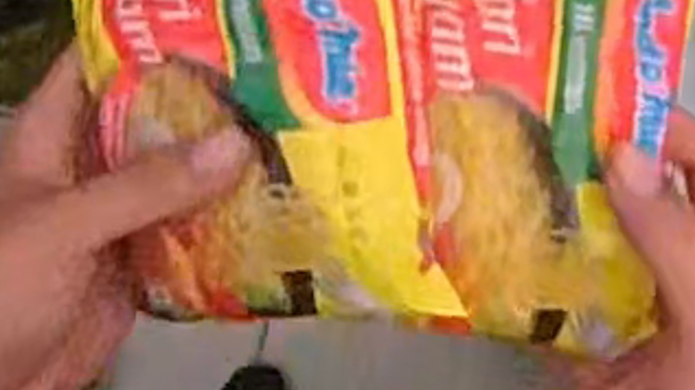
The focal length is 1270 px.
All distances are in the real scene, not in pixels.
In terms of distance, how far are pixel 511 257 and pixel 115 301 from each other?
0.429ft

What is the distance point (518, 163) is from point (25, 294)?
0.505 ft

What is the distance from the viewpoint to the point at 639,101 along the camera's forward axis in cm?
38.1

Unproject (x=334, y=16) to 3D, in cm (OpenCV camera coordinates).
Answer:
(-0.4, -5.1, 36.1)

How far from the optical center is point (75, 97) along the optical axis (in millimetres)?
407

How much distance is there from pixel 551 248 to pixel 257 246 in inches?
3.55

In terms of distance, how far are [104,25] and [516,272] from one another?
14.9 centimetres

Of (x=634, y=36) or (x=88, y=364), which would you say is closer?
(x=634, y=36)

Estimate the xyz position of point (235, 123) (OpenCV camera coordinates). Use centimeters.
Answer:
(-3.3, -2.1, 37.4)

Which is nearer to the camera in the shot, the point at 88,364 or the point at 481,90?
the point at 481,90

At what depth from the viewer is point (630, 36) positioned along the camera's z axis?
0.38 m

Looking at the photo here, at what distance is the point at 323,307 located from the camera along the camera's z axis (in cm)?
38.7

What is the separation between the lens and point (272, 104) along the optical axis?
14.50 inches

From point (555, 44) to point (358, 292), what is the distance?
0.311ft

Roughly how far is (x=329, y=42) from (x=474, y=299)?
0.321 feet

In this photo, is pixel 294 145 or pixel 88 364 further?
pixel 88 364

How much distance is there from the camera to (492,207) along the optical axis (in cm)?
39.1

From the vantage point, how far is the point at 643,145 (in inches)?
15.17

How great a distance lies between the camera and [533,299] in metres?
0.40

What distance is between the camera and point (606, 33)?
0.38m

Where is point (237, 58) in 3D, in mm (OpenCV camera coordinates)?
(-32, -40, 369)
